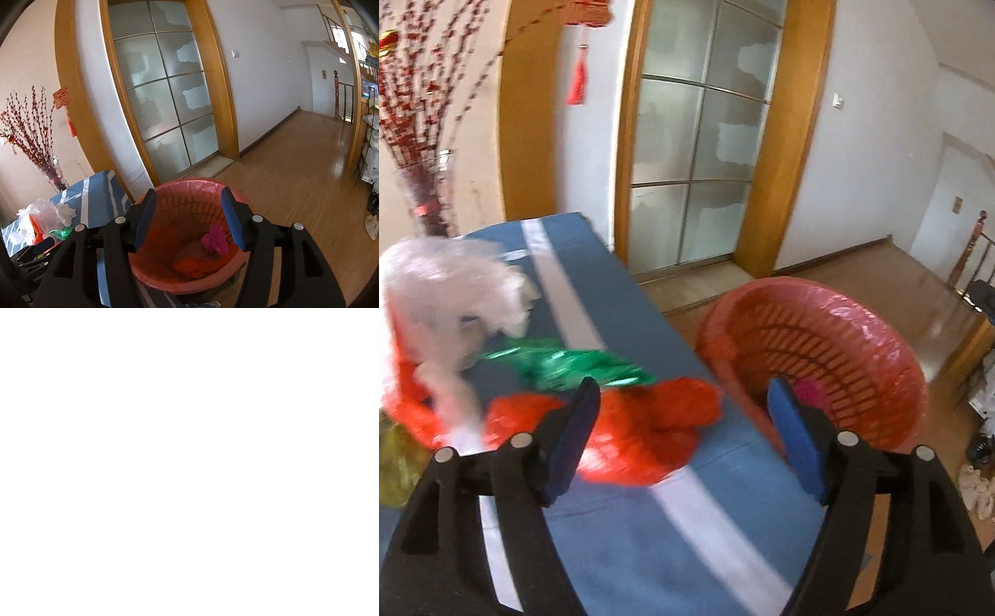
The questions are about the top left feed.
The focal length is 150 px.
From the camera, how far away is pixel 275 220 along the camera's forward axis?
0.88m

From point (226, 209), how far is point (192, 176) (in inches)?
61.35

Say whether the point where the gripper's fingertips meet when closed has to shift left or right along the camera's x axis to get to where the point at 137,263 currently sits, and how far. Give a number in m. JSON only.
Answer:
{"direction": "left", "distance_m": 0.096}

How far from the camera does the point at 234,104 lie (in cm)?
144.8

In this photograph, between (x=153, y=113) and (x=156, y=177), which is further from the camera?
(x=153, y=113)

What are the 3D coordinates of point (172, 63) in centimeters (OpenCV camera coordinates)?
(-16.4, -89.2, 123.8)

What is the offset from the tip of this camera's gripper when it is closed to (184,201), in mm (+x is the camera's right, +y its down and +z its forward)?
(-13, 97, 272)

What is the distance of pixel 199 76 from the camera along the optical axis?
1.45 meters

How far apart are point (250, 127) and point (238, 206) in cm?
181.8

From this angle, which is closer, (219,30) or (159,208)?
(159,208)

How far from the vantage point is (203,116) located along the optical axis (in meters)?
1.62

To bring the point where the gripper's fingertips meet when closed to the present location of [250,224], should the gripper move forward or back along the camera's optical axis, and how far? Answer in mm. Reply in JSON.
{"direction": "back", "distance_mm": 57}

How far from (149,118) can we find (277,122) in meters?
2.08

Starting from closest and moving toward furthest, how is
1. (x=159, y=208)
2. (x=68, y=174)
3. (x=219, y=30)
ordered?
(x=159, y=208) → (x=68, y=174) → (x=219, y=30)

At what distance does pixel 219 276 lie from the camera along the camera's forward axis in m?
0.15

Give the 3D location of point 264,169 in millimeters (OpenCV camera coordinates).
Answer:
(808, 168, 1424)

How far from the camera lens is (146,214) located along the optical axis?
9.0cm

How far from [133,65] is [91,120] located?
654 millimetres

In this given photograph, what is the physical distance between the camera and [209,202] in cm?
38.1

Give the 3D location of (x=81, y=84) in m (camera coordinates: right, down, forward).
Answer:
(-0.669, -0.429, 0.650)

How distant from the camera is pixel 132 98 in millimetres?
1148

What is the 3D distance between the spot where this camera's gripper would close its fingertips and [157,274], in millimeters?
224

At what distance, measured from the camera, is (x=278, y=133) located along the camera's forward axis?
2.01 meters

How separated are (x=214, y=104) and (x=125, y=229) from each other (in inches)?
64.57

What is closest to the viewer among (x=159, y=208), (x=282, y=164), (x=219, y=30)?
(x=159, y=208)

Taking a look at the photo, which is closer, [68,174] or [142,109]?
[68,174]

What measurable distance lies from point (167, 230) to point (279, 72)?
2700mm
